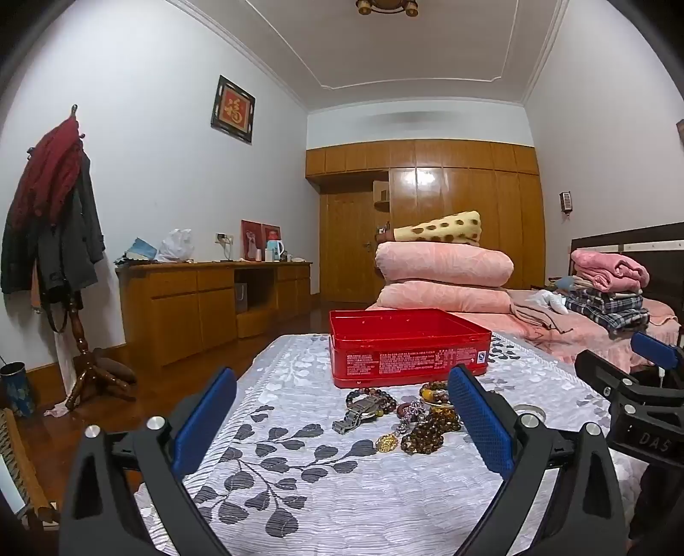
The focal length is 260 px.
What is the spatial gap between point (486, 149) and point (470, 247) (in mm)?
2994

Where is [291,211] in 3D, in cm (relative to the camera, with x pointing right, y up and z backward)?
(-70.4, 110.0, -349.3)

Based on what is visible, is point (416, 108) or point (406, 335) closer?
point (406, 335)

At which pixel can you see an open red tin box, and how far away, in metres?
(408, 344), 0.339 metres

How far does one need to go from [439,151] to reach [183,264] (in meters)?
3.455

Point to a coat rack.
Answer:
[78, 331]

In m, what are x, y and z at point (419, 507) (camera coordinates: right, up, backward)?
(0.055, -0.153, -0.133)

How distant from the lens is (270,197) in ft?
9.879

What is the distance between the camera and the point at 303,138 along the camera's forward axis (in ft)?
11.817

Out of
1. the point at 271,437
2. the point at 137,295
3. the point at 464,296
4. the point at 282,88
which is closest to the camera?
the point at 271,437

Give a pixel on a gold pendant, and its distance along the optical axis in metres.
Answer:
(387, 443), 0.217 metres

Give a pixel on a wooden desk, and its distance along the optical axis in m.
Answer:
[205,300], 1.613 m

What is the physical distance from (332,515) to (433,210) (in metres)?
3.621

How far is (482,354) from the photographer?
13.88 inches

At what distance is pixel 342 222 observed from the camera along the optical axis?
164.25 inches

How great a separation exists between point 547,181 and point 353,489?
4.017 meters

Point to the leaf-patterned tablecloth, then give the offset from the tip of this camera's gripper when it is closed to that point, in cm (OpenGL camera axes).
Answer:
(299, 483), offset (-3.3, -11.4, -3.1)

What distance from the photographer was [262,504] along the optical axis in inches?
5.32

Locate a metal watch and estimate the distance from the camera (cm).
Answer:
(359, 413), 25.2 cm

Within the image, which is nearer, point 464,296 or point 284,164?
point 464,296

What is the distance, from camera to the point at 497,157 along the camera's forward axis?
2909 mm

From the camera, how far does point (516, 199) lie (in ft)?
9.522

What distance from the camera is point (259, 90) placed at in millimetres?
2431
